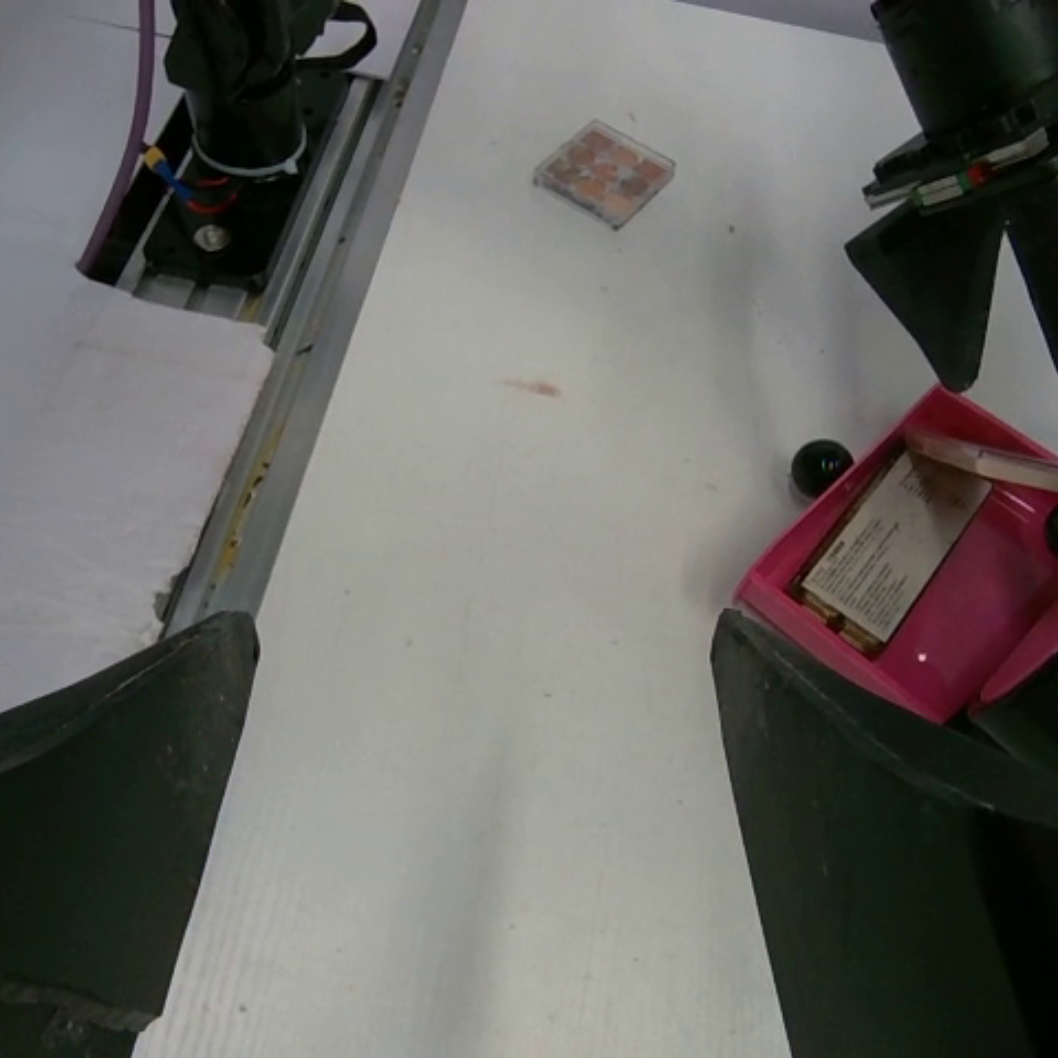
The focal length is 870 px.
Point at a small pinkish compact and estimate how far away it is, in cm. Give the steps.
Pixel: (602, 173)
Opposite edges: (560, 148), (651, 199)
Size in the image = sqrt((651 - 560)^2 + (199 - 148)^2) = 104 px
Actual size: about 7.0 cm
Distance from the camera = focal length * actual size / size in the image = 870 * 7.0 / 104 = 58.6 cm
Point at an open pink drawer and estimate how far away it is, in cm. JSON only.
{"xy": [869, 666], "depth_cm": 36.6}
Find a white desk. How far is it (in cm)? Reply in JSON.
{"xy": [474, 439], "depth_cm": 44.5}
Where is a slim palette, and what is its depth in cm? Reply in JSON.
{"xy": [1003, 463], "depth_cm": 40.0}
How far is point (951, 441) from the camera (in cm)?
43.0
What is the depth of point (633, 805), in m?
0.36
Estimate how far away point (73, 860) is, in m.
0.09
